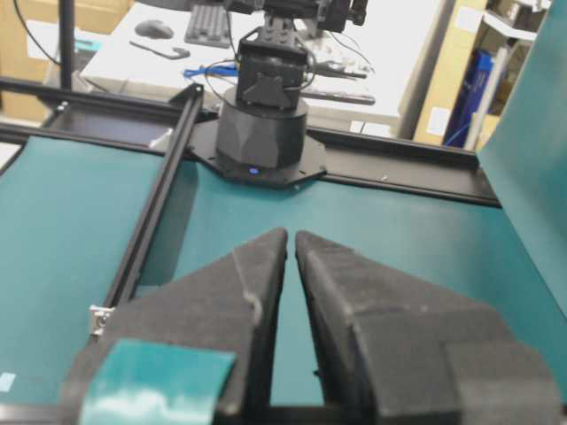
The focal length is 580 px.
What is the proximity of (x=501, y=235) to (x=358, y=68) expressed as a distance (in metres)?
0.77

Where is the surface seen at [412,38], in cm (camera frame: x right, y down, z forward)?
(45.5, -62.7, 198.2)

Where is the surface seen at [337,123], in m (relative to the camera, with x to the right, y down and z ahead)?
(0.124, -0.211, 1.256)

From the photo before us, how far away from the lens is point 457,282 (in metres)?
0.67

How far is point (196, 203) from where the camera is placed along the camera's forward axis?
71.7 cm

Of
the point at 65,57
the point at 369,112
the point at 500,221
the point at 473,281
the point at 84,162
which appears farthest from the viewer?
the point at 369,112

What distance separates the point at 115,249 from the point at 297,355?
0.23 meters

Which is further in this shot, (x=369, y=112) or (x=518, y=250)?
(x=369, y=112)

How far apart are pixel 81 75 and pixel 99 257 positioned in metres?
0.66

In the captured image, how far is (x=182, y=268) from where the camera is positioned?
0.60m

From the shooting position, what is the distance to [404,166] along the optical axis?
922 mm

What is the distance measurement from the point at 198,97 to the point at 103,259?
0.41 metres

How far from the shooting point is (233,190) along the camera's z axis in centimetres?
75.8

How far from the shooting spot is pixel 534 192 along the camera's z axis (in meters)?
0.77

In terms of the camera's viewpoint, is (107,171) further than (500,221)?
No

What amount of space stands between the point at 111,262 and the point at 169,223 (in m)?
0.10

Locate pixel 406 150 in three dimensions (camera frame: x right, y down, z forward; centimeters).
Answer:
(20.9, -11.7, 95.8)

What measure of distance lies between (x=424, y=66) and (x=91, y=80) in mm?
1297

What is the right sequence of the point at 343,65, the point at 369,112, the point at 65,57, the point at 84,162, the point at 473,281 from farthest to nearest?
the point at 343,65 → the point at 369,112 → the point at 65,57 → the point at 84,162 → the point at 473,281

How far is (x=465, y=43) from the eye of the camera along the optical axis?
200.3 cm

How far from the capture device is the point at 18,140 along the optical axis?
0.79 meters

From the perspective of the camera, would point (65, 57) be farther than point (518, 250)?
Yes

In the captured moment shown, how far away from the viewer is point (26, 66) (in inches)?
89.26
